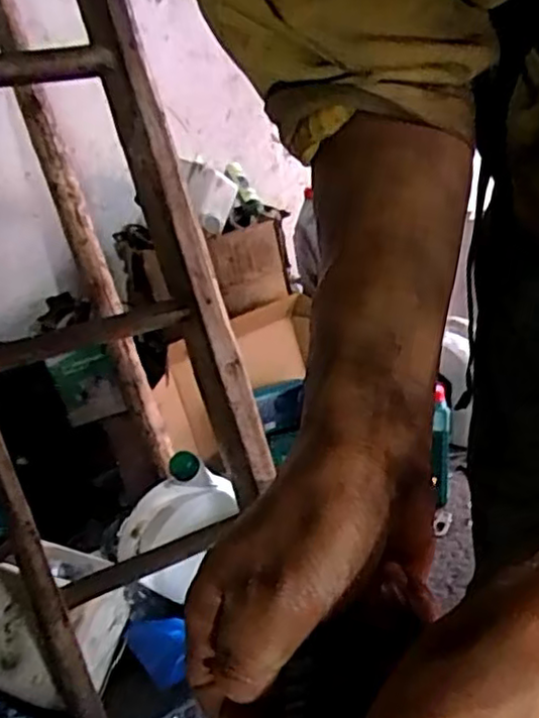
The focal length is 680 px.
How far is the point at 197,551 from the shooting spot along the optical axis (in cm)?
99.8

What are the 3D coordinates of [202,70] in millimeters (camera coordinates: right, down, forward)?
(-154, -663, 1635)

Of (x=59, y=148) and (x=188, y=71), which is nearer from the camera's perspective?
(x=59, y=148)

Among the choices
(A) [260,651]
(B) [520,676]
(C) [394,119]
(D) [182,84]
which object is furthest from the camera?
(D) [182,84]

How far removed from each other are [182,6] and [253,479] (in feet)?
3.685

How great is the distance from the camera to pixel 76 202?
4.182 ft

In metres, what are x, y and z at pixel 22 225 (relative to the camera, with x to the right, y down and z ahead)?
(-0.514, -0.275, 1.453)

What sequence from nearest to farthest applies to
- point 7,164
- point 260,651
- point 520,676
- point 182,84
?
point 520,676
point 260,651
point 7,164
point 182,84

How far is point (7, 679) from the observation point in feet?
3.214

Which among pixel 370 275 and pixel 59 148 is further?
pixel 59 148

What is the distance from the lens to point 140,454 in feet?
4.737

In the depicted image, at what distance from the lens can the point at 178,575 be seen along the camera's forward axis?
3.452 feet

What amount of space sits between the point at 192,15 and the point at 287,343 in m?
0.765

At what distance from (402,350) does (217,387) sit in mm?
725

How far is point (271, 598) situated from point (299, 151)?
0.241m

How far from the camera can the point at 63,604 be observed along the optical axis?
2.843 feet

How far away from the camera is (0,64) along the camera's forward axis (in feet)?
2.871

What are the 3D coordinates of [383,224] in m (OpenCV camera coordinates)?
(0.050, -0.059, 0.303)

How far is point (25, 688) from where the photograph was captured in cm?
96.5

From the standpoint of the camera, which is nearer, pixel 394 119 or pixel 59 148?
pixel 394 119

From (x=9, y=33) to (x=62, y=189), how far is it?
0.292 meters

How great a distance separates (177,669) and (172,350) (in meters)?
0.597

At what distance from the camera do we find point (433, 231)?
313 mm
